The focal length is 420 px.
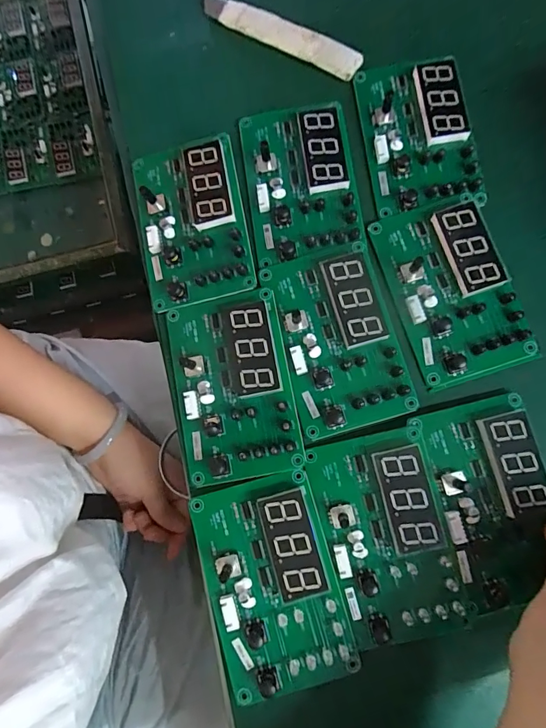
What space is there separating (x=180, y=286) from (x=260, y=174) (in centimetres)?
10.1

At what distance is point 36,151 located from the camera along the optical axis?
0.696m

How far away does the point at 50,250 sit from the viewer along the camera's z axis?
26.52 inches

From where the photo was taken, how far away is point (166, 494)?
1.311 ft

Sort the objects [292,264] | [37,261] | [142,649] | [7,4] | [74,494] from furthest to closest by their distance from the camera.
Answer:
1. [7,4]
2. [37,261]
3. [142,649]
4. [74,494]
5. [292,264]

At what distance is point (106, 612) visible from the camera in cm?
28.5

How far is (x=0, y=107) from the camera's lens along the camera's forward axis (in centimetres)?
72.4

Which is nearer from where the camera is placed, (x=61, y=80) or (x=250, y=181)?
(x=250, y=181)

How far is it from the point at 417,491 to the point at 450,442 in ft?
0.129

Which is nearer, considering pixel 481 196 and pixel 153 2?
pixel 481 196

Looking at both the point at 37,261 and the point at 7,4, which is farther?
the point at 7,4

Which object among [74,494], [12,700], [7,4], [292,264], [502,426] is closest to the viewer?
[12,700]

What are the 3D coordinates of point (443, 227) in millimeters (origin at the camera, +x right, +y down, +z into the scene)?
(115, -92, 283)

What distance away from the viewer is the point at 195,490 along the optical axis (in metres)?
0.271

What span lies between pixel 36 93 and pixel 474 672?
37.96 inches

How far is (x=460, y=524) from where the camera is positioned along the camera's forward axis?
0.828 feet

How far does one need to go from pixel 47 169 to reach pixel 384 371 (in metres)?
0.697

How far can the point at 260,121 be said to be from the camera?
0.312 m

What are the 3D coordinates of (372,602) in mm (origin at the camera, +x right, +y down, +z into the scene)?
(60, 144, 252)

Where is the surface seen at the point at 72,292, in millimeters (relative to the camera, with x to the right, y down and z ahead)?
(-371, -133, 776)

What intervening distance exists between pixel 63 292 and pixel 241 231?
0.606 meters

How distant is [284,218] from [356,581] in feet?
0.787

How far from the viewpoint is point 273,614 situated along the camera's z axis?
251 millimetres
